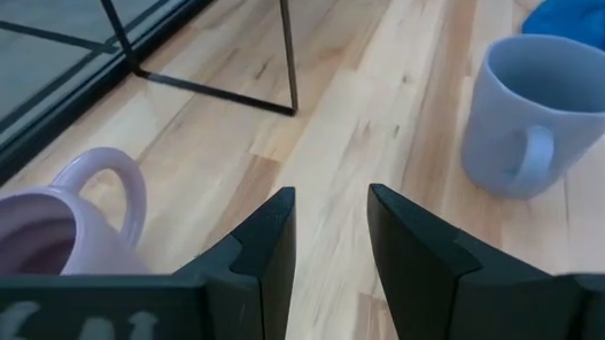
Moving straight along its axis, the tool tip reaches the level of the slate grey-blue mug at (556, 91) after 0.179 metres.
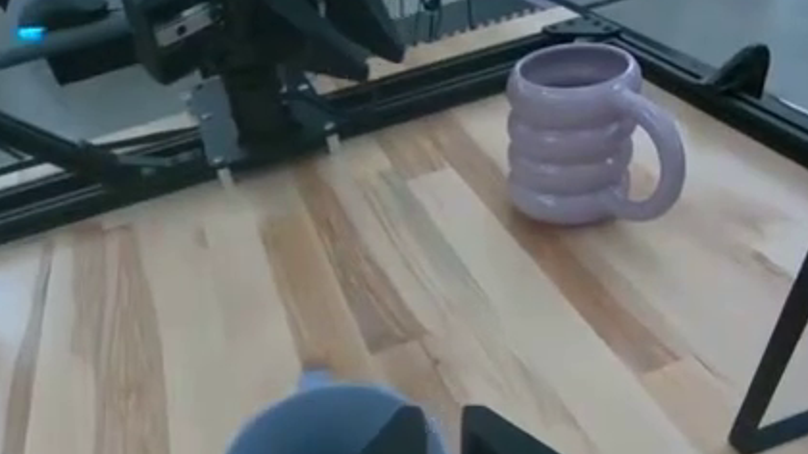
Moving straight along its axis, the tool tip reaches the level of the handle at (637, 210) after 0.317 metres.
